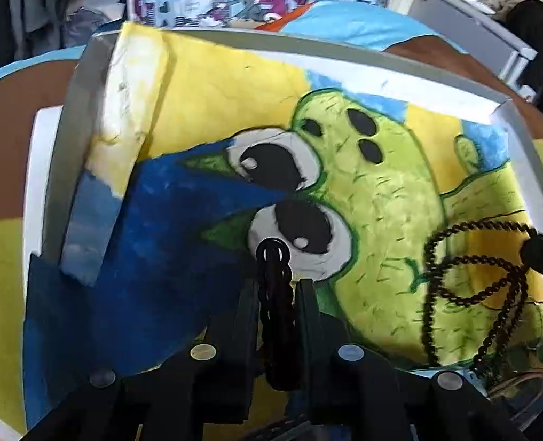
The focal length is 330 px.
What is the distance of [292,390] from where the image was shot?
0.102 m

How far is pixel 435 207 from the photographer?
19.5 cm

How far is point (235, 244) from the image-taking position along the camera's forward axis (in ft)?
0.486

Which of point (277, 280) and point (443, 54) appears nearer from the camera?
point (277, 280)

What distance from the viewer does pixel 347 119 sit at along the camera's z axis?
0.648 feet

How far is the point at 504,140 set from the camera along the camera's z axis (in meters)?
0.251

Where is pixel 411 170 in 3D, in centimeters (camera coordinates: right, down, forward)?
(9.2, -3.2, 20.0)

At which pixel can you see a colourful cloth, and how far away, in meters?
[384, 187], 0.187 meters

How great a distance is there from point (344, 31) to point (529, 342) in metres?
0.375

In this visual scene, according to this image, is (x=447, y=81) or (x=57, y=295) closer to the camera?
(x=57, y=295)

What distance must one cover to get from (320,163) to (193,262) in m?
0.089

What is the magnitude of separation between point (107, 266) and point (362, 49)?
194mm

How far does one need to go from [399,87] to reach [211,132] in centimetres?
14.4

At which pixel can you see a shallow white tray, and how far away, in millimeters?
(530, 160), 232 millimeters

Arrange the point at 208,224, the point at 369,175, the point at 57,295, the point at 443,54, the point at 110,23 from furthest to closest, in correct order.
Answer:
the point at 110,23 → the point at 443,54 → the point at 369,175 → the point at 208,224 → the point at 57,295

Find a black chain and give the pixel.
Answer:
[274,299]

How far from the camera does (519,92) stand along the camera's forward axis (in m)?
0.568

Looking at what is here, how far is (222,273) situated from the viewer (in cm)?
14.1

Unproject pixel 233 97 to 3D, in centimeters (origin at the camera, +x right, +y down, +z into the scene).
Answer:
(-2.1, -6.7, 17.0)

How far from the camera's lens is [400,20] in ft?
1.108
